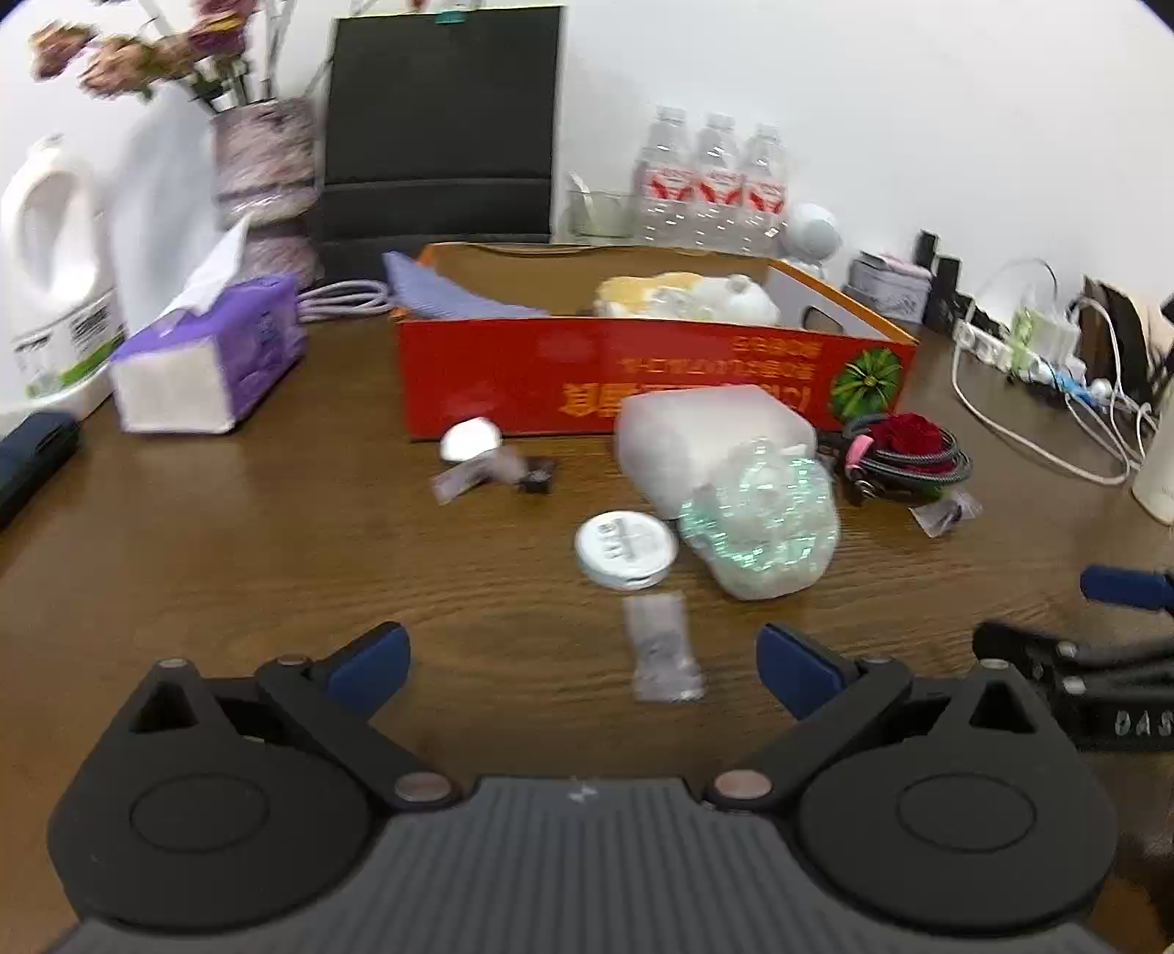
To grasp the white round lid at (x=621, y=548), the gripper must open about 42 mm.
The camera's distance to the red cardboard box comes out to 284 mm.
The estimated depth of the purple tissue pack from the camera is 269 mm.
